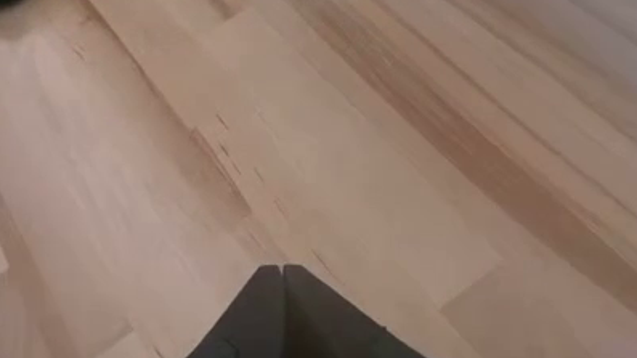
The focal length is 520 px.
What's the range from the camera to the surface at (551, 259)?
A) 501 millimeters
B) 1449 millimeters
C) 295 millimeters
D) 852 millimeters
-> C)
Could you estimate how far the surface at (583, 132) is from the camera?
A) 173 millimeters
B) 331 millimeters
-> B)
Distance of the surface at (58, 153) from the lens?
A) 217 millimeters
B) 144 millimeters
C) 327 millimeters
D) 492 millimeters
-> C)
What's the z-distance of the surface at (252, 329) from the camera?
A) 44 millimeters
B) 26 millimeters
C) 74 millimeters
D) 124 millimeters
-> C)
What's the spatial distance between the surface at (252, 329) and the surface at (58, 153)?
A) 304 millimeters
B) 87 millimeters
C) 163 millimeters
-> A)
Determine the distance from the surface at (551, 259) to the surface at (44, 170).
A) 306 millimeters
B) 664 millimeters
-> A)
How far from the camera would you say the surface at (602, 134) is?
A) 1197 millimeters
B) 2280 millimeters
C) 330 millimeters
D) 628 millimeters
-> C)
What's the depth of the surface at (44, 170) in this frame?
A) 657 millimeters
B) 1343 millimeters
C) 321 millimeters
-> C)
